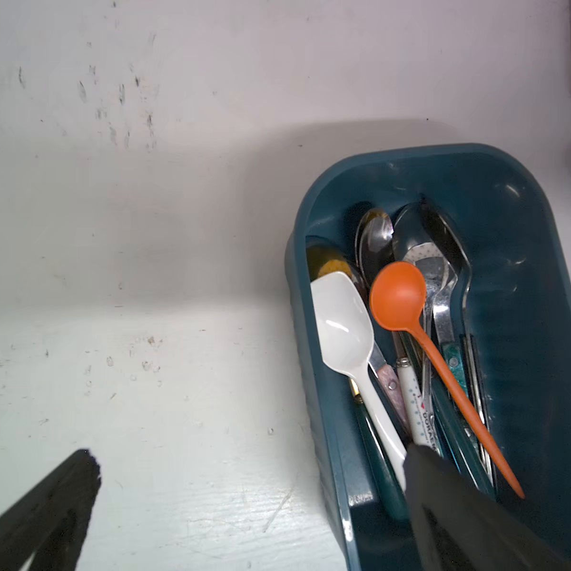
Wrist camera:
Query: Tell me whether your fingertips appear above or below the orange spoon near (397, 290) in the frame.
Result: below
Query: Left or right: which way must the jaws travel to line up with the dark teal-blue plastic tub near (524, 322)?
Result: right
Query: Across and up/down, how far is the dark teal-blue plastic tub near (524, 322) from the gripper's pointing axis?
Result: 0.179m to the right, 0.031m down
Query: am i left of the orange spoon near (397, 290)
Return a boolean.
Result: true
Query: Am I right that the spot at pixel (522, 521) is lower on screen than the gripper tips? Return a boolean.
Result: true
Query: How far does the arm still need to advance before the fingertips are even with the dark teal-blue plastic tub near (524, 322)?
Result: 0.116m
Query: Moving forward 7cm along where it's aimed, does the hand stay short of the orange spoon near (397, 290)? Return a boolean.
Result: true
